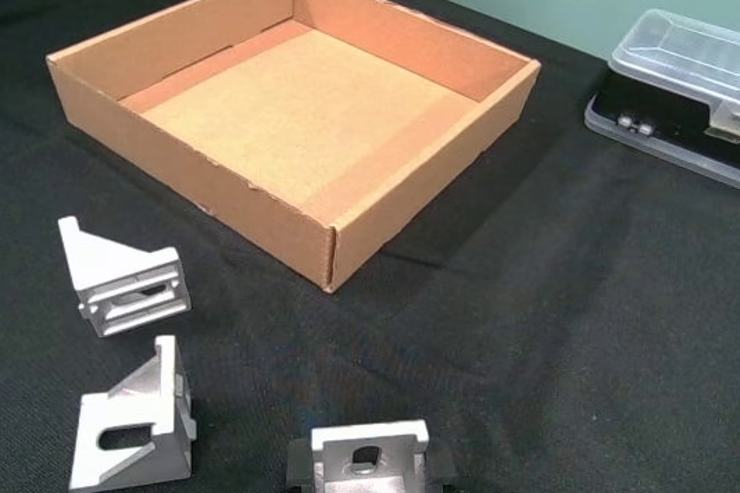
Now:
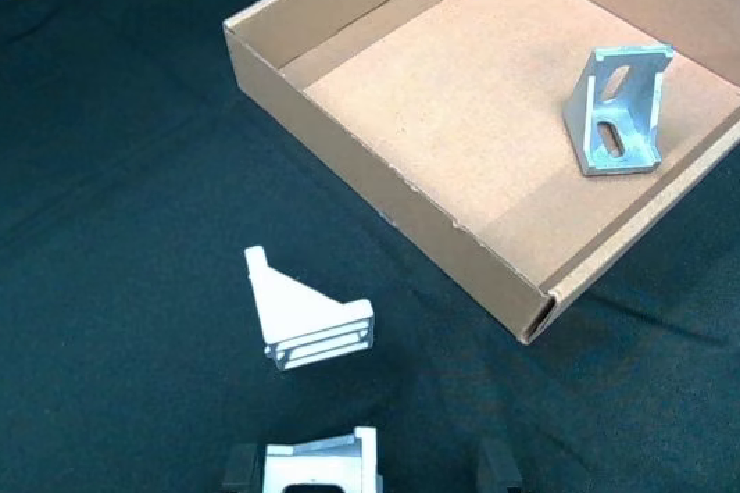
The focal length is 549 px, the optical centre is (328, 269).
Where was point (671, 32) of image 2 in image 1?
[434, 72]
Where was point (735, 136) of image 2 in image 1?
[472, 118]
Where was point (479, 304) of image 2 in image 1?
[289, 267]
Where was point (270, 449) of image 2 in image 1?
[84, 398]
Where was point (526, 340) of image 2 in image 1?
[330, 288]
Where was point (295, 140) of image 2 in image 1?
[120, 158]
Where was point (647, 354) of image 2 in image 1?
[435, 292]
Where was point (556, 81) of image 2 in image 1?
[348, 106]
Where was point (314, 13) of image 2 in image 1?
[136, 58]
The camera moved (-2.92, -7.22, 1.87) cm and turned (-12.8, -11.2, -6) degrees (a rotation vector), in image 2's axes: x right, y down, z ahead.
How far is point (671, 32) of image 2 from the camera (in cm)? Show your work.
In image 1: (434, 72)
Lens distortion: small
Corrected for the turn = (434, 72) rotated by (12.8, 11.2, 6) degrees = (604, -80)
Shift in y = -80 - 32 = -112 px
Pixels from centre = -80 - 269 = -349 px
Depth = (focal length * move down - pixels from centre * move ahead) / shift = (549 * (-7.22) - (-349) * 1.87) / (-112) = (-3963.78 - (-652.63)) / (-112) = -3311.15 / (-112) = 29.6 cm
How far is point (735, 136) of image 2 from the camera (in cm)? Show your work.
In image 1: (472, 118)
Lens distortion: small
Corrected for the turn = (472, 118) rotated by (12.8, 11.2, 6) degrees = (641, -19)
Shift in y = -19 - 136 = -155 px
Pixels from centre = -19 - 269 = -288 px
Depth = (focal length * move down - pixels from centre * move ahead) / shift = (549 * (-7.22) - (-288) * 1.87) / (-155) = (-3963.78 - (-538.56)) / (-155) = -3425.22 / (-155) = 22.1 cm
